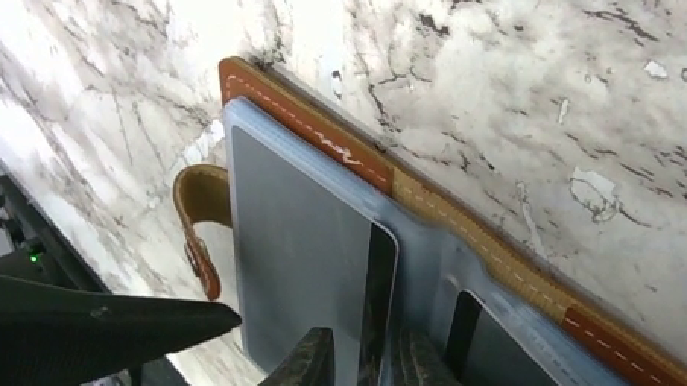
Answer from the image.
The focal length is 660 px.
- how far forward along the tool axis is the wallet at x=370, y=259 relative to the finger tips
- approx. 7 millimeters
